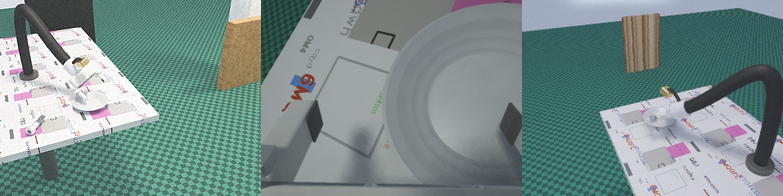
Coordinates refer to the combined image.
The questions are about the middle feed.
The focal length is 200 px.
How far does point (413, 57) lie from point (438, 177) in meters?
0.090

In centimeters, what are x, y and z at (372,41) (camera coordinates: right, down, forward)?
(-1.9, -5.6, 19.8)

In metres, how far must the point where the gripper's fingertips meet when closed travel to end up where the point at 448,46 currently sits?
0.077

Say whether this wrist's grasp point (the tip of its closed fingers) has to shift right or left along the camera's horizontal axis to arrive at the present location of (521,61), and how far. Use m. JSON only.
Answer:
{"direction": "right", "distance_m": 0.084}

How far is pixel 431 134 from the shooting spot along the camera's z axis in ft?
0.484

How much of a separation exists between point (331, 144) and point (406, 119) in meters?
0.074

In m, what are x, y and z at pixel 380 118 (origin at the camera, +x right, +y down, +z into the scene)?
(-0.009, 0.018, 0.170)

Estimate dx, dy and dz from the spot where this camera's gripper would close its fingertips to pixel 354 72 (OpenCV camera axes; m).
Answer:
(-0.047, -0.033, 0.079)

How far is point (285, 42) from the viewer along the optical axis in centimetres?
125.2

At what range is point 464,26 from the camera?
15.6cm

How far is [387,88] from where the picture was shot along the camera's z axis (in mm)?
153

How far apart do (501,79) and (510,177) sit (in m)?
0.067

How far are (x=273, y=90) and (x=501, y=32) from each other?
224 millimetres

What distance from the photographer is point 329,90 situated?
19.5 centimetres

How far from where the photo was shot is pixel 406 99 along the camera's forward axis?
6.08 inches

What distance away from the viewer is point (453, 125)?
147mm

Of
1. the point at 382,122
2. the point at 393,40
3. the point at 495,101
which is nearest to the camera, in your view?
the point at 495,101

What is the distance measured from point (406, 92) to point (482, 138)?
0.063 m

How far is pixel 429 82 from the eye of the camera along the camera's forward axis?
0.161 m

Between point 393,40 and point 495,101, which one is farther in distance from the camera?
point 393,40

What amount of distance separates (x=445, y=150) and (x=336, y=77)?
0.401 feet

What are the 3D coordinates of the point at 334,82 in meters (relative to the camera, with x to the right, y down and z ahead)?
(-0.056, -0.015, 0.196)

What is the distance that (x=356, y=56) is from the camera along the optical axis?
0.648 feet

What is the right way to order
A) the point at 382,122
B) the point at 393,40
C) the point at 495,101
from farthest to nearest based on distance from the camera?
the point at 393,40, the point at 382,122, the point at 495,101

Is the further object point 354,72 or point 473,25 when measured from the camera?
point 354,72
